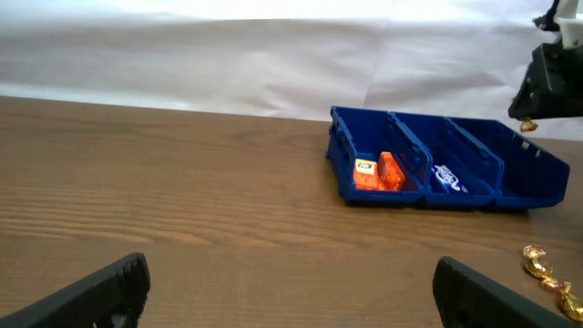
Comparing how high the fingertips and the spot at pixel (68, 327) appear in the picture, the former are higher.
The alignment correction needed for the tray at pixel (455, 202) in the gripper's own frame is 0.208 m right and 0.144 m down.
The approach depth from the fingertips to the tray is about 0.268 m.
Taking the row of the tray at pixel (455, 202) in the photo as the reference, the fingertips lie below it.
